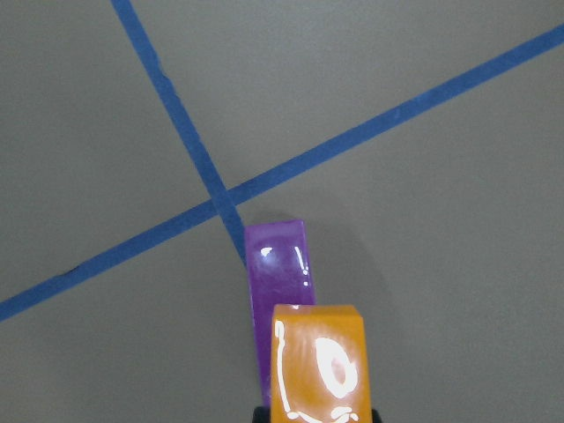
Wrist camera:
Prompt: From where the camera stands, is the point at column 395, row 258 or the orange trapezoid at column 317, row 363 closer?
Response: the orange trapezoid at column 317, row 363

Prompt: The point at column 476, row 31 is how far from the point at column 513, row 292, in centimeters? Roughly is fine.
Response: 15 cm

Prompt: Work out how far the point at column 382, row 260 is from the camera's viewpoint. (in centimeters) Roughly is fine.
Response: 23 cm

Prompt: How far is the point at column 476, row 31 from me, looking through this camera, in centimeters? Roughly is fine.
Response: 23 cm

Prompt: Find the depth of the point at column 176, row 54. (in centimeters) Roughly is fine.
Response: 23 cm

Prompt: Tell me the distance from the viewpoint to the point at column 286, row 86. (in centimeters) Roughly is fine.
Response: 23 cm

